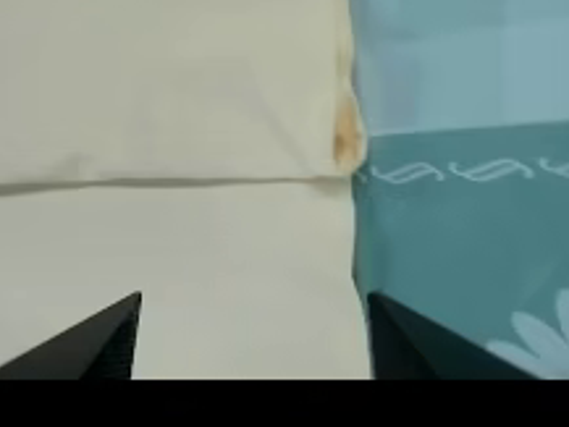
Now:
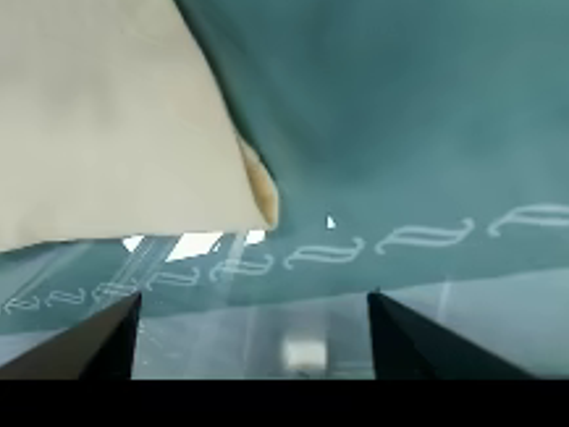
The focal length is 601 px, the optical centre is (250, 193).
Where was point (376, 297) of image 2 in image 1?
on the gripper
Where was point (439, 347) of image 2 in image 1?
on the gripper
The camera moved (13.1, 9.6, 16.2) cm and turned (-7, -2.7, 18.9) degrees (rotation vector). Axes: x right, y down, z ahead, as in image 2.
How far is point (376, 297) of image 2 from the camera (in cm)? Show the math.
Match in image 1: it moves with the camera, so can't triangulate
Depth by eye ≈ 19.1 cm
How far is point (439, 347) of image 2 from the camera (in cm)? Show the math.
Match in image 1: it moves with the camera, so can't triangulate
Depth by eye ≈ 15.0 cm
